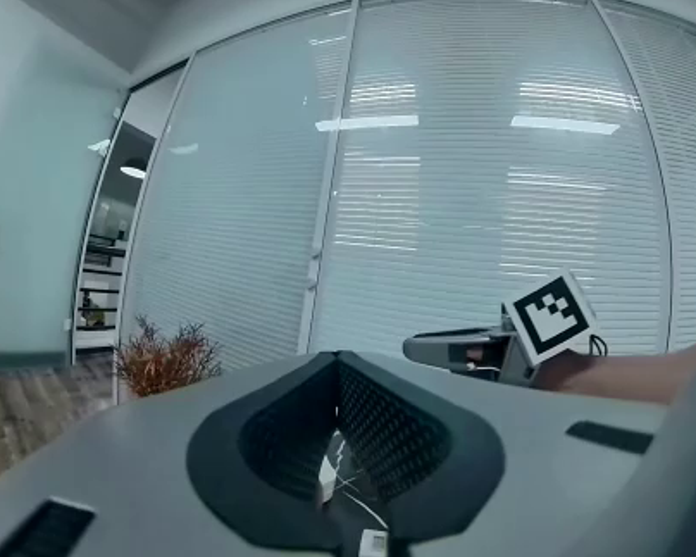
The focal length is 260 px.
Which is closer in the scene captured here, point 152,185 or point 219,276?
point 219,276

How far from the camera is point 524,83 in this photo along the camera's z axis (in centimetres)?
60.9

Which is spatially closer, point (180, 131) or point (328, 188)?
point (328, 188)

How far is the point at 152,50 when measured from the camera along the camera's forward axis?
1.288 metres

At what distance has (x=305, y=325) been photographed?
792mm

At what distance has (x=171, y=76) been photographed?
1.285 metres

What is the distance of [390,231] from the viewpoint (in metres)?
0.740

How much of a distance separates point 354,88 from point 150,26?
243.4 centimetres

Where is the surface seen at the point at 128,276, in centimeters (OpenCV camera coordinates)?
(-114.5, 3.6, 112.5)

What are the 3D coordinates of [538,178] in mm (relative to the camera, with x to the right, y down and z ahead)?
(546, -261, 614)

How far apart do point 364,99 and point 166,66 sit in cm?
160.0

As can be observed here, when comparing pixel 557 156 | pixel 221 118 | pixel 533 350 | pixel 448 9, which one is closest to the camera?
pixel 533 350

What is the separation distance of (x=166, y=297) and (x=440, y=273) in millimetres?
1101

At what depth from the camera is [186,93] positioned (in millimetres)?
1074

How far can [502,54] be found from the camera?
62.4 cm

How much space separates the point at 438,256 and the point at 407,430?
0.674 metres

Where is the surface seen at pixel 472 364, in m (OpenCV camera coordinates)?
(0.128, 0.092, 0.258)

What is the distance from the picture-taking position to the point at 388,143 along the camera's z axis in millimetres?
743

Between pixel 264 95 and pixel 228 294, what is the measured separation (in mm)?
835

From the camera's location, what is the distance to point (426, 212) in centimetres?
71.0

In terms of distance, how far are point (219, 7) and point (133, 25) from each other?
3.394ft

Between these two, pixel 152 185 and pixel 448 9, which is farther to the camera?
pixel 152 185

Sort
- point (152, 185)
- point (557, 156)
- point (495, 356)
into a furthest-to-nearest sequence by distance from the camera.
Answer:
point (152, 185), point (557, 156), point (495, 356)
